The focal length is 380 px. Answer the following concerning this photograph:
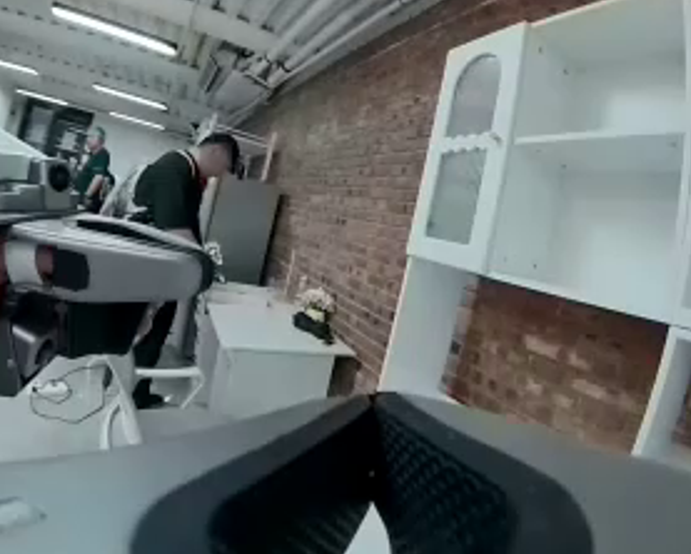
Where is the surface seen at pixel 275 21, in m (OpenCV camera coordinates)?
(-0.668, -2.258, 2.885)

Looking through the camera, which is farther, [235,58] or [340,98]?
[235,58]

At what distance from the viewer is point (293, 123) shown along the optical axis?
325.1 centimetres

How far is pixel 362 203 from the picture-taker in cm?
202.1

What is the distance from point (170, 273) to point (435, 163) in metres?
0.955

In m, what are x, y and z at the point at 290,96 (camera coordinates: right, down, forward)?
(-0.572, -1.782, 3.466)

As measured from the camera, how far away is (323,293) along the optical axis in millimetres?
2138

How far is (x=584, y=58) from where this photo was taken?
78.6 centimetres

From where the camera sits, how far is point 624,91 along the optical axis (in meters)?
0.747

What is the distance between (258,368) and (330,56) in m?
2.405

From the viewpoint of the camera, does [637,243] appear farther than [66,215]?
Yes

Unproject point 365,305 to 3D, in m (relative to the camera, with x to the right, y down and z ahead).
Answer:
(0.096, 0.143, 1.871)

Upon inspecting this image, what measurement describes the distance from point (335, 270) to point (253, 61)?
2517 millimetres

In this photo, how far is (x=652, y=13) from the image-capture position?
527mm

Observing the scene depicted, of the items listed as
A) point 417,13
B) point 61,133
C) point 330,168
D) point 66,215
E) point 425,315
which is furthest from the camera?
point 61,133

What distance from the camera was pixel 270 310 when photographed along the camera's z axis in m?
2.171

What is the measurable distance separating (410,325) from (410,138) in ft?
3.248

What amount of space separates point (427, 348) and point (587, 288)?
0.524 metres

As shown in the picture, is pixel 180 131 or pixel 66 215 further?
pixel 180 131

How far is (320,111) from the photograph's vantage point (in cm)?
275.9

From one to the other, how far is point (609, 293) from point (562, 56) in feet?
2.119

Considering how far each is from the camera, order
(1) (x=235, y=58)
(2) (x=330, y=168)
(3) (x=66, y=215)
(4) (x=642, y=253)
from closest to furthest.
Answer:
(3) (x=66, y=215) < (4) (x=642, y=253) < (2) (x=330, y=168) < (1) (x=235, y=58)

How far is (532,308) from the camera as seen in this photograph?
3.471 ft
